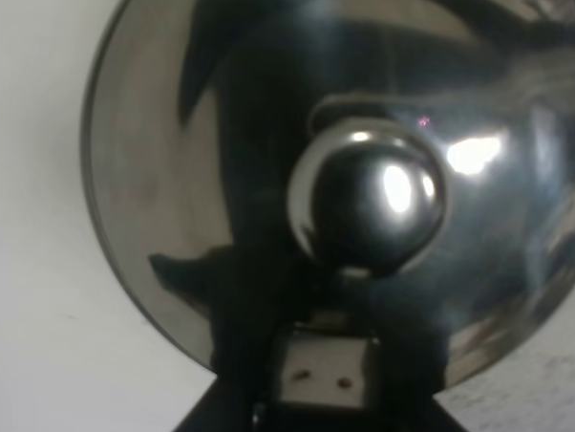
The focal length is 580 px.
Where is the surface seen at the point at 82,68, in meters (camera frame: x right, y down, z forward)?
(-0.079, -0.057, 0.227)

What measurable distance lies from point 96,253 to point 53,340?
0.208 ft

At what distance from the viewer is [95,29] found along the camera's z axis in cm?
21.8

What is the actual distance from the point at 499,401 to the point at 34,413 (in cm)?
24.1

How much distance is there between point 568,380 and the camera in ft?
0.633

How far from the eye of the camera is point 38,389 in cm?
30.8

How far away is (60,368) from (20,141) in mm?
116

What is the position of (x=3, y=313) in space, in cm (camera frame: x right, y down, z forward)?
(-14.4, 4.9, 29.8)

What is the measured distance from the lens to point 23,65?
23.8cm

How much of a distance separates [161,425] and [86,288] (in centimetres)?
7.5

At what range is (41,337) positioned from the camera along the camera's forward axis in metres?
0.292

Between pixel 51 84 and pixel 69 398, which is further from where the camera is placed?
pixel 69 398

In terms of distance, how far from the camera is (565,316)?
18.6cm

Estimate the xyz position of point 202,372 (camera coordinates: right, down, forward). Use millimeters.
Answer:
(-38, 69, 258)

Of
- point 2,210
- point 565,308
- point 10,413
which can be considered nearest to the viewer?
point 565,308

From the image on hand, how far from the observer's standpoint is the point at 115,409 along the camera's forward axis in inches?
11.36

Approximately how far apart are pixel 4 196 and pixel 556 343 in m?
0.236

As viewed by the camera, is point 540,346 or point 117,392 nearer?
point 540,346

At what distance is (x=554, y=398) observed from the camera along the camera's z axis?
19.7cm

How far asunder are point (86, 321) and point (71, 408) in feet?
0.192

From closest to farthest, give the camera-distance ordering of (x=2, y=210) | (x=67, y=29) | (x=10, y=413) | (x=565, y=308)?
(x=565, y=308), (x=67, y=29), (x=2, y=210), (x=10, y=413)

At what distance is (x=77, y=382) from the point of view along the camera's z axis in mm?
293

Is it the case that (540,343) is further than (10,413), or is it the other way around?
(10,413)
